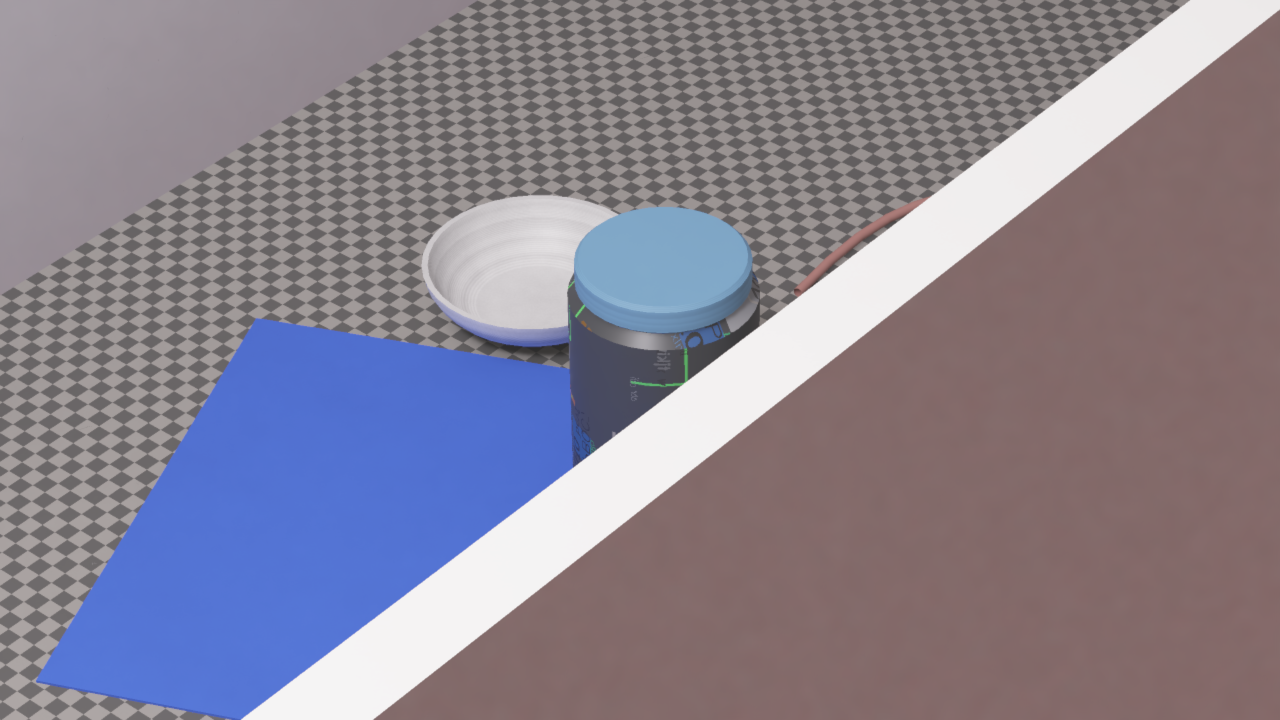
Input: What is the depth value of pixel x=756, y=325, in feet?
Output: 5 feet
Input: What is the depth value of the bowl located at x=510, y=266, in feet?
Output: 6 feet
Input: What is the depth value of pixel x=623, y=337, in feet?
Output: 5 feet
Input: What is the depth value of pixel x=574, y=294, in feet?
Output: 5 feet
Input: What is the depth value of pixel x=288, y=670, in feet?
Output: 5 feet
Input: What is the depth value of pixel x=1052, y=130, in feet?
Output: 3 feet
